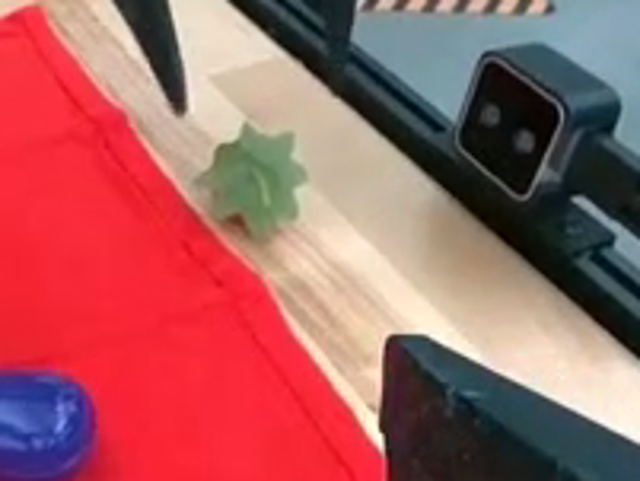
camera-to-spot at pixel (300, 326) distance (centimeters) = 36
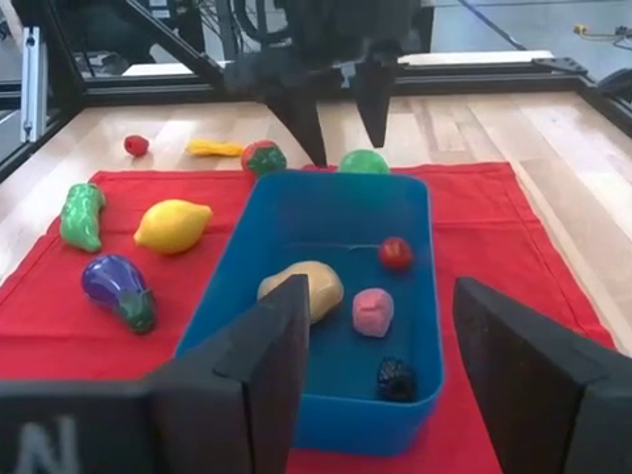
camera-to-spot at pixel (540, 145) distance (centimeters) = 47
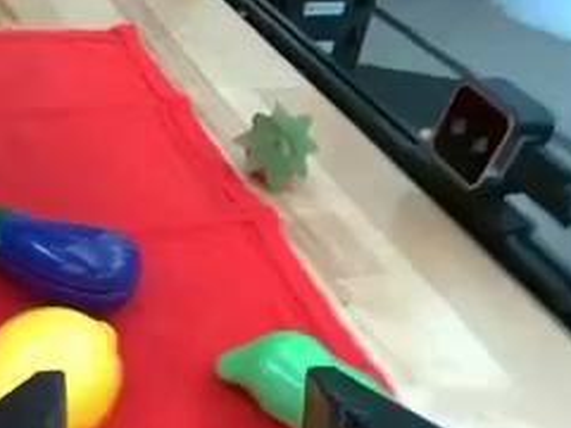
camera-to-spot at pixel (424, 105) distance (centimeters) = 263
